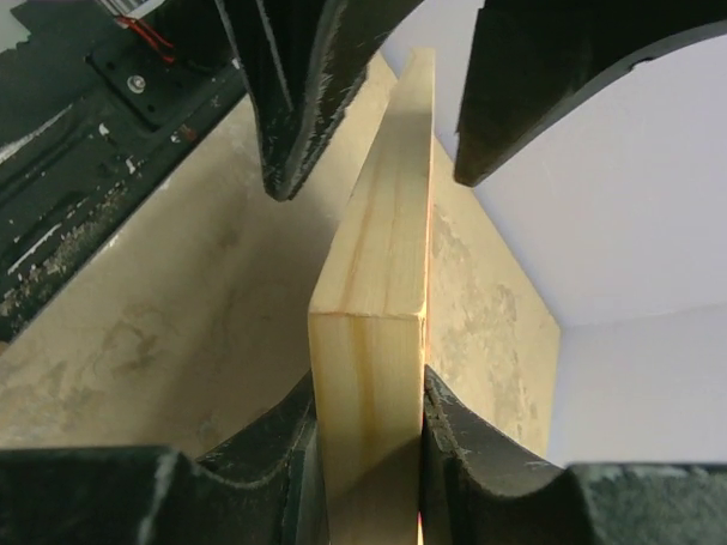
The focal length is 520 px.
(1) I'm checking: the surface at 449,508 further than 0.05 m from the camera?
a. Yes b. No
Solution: a. Yes
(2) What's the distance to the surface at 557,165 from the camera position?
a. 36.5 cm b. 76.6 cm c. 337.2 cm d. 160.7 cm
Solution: b. 76.6 cm
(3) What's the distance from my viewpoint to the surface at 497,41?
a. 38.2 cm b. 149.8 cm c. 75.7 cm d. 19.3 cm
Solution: d. 19.3 cm
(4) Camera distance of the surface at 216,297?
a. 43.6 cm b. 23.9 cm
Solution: a. 43.6 cm
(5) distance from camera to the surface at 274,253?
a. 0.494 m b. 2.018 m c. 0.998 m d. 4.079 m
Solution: a. 0.494 m
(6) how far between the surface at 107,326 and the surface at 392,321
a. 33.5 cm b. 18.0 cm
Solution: a. 33.5 cm
